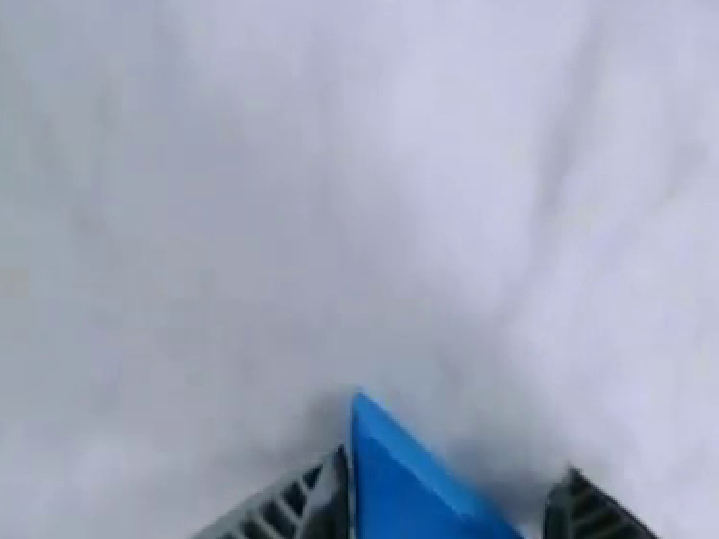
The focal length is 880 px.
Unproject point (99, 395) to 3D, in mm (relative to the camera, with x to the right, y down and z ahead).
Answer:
(-35, 17, 117)

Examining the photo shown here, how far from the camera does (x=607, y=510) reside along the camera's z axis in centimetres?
11.0

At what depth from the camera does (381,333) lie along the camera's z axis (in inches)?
4.47

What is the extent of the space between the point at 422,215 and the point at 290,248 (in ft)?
0.056

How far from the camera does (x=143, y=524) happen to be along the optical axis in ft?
0.398

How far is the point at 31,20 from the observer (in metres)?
0.107

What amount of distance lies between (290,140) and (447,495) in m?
0.050

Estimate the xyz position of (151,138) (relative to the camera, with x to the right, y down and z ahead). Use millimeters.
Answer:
(-25, -16, 109)

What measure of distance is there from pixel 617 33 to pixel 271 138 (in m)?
0.043

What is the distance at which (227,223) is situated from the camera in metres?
0.111

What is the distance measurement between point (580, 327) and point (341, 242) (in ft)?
0.108

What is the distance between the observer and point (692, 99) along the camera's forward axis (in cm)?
10.6

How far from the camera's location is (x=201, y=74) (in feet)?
0.352

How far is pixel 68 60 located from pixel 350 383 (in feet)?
0.173

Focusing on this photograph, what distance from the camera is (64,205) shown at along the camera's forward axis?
11.1 centimetres

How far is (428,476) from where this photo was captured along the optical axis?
0.375 feet

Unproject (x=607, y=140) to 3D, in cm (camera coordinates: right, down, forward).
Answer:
(3.0, -1.6, 10.7)

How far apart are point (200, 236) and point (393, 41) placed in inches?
1.33
